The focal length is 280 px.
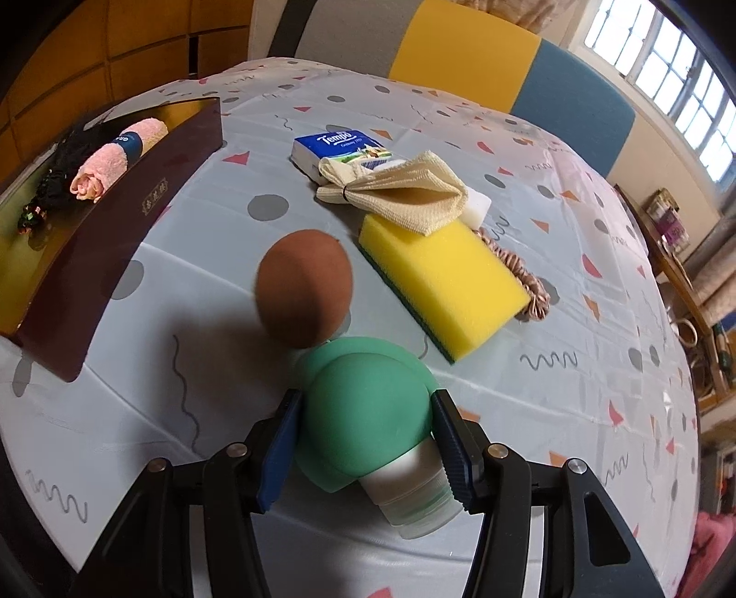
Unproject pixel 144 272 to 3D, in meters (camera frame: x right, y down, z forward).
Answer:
(-0.142, -0.031, 0.138)

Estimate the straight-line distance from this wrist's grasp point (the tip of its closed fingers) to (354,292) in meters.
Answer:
0.07

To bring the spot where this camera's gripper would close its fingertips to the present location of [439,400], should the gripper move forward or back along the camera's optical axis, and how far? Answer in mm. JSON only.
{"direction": "back", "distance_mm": 26}

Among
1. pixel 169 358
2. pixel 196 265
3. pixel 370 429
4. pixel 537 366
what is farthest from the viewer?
pixel 537 366

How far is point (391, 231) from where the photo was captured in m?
0.16

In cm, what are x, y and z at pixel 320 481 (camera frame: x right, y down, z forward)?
(-1.8, 6.2, 9.6)

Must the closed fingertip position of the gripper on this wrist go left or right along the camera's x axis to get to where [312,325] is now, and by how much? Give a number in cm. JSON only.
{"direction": "left", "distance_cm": 2.3}

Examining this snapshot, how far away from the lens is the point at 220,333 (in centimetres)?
13.4

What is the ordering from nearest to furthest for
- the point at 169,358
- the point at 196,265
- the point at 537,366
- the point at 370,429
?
the point at 370,429 < the point at 169,358 < the point at 196,265 < the point at 537,366

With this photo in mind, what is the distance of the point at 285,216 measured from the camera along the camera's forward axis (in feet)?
0.61

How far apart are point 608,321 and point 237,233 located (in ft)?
1.15

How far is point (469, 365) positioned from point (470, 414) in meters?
0.03

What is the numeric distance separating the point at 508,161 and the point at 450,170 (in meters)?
0.33

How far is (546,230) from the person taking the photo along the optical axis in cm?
27.0

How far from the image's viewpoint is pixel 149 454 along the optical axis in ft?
0.30

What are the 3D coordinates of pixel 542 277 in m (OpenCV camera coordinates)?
(0.163, -0.041, 0.224)

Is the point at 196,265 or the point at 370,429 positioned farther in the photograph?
the point at 196,265

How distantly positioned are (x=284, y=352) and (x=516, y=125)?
70.1cm

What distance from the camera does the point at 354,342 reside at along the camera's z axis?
0.12 m

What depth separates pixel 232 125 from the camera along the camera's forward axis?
25.2cm

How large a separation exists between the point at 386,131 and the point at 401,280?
265 millimetres

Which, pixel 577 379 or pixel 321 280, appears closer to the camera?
pixel 321 280

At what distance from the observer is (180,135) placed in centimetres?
14.8

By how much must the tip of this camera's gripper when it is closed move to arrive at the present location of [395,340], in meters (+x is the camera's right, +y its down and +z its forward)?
(0.015, -0.026, 0.028)

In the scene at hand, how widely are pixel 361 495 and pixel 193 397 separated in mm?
91

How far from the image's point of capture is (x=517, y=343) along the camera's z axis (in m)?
0.18

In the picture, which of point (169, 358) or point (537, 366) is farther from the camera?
point (537, 366)
